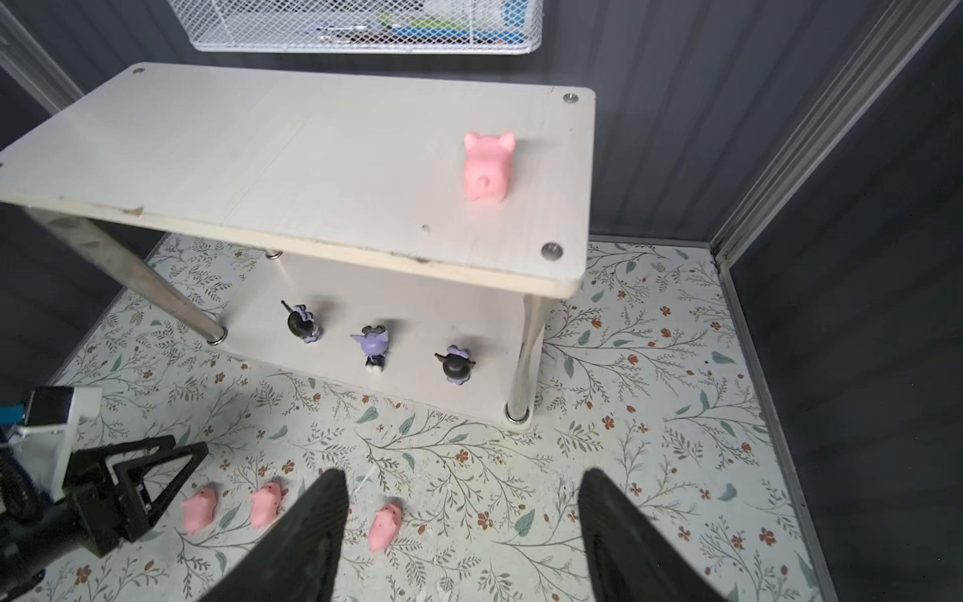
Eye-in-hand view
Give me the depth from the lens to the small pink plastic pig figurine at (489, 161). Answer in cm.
20.1
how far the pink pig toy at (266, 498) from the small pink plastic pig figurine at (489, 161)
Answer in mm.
472
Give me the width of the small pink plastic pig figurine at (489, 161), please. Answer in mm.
29
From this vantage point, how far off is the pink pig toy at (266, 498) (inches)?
16.9
